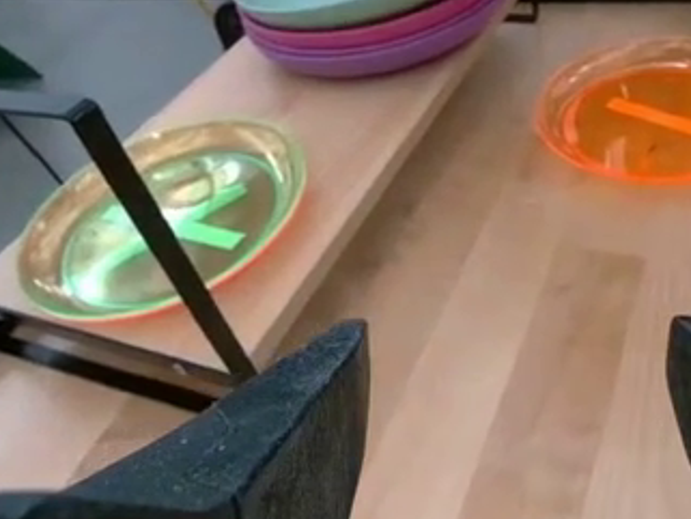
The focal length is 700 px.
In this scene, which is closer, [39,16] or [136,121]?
[136,121]

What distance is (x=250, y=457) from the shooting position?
6.7cm

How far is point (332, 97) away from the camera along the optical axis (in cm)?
45.5

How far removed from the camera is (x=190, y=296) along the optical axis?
0.921 ft

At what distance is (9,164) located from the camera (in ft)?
8.33

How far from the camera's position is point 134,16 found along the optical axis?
339.1 centimetres

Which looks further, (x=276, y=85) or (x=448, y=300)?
(x=276, y=85)

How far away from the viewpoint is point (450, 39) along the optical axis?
44.1 cm

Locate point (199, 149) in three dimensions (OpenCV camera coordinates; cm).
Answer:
(-8.5, -6.6, 43.1)

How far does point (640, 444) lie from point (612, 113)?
0.804 feet

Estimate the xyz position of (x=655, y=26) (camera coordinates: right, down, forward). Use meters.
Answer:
(0.239, -0.180, 0.504)

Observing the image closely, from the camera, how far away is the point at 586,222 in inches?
14.89

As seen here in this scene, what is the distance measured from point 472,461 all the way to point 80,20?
368.1 cm

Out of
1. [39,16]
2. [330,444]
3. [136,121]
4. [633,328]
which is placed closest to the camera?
[330,444]

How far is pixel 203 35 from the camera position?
3.02m

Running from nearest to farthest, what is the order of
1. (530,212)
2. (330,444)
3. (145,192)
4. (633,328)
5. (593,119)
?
1. (330,444)
2. (145,192)
3. (633,328)
4. (530,212)
5. (593,119)

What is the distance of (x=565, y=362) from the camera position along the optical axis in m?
0.32

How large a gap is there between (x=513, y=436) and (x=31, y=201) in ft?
7.46

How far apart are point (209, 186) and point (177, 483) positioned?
0.36 meters

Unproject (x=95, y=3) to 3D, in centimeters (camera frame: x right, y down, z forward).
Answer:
(-122.6, -128.0, 364.8)

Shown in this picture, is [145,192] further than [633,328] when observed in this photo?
No

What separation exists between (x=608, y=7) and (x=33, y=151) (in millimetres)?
2162

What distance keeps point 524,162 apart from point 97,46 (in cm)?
315.6
